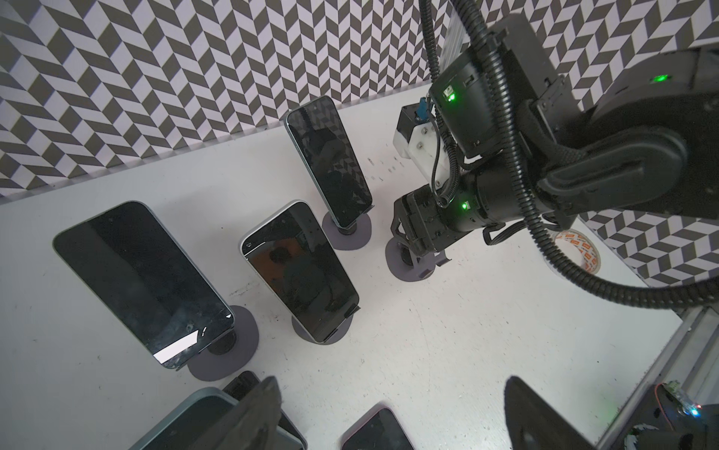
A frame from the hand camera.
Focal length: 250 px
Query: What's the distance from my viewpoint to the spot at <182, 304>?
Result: I'd say 25.0 centimeters.
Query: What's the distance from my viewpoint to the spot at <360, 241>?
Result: I'd say 42.1 centimeters.
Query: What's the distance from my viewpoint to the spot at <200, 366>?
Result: I'd say 30.7 centimeters.
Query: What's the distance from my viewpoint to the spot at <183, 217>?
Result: I'd say 39.7 centimeters.
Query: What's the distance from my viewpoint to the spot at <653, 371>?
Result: I'd say 38.1 centimeters.
